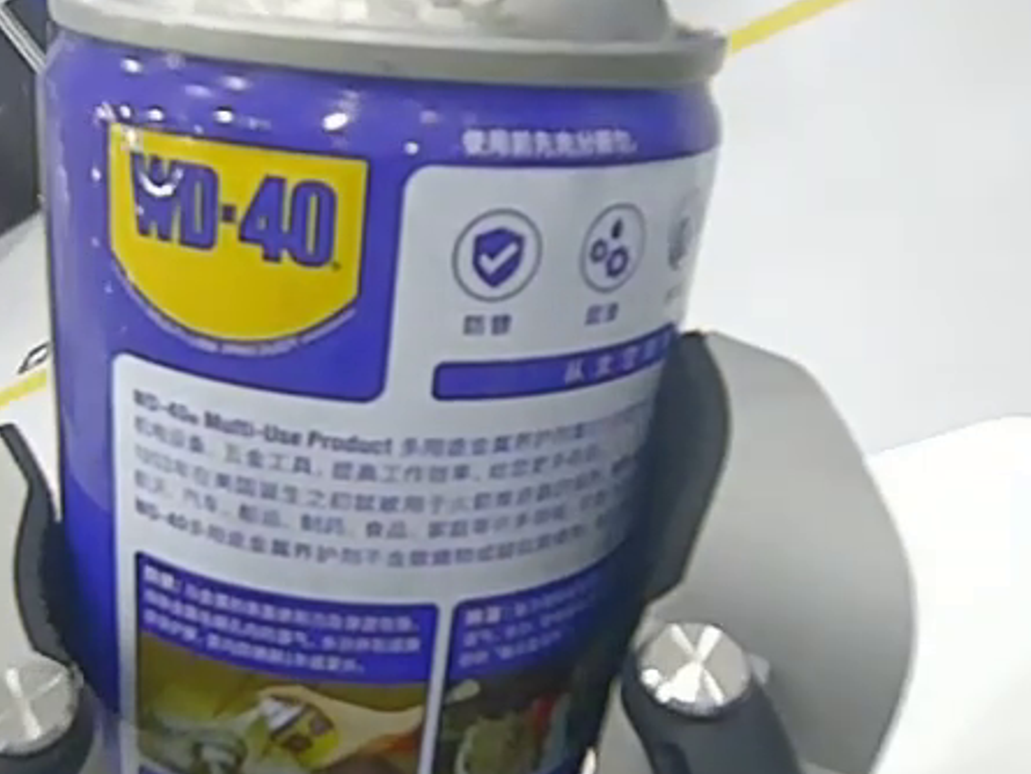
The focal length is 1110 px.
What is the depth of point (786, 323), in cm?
156.7
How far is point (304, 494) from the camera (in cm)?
8.7
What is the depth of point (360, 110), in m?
0.076
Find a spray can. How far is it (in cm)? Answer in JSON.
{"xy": [381, 140], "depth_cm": 7.6}
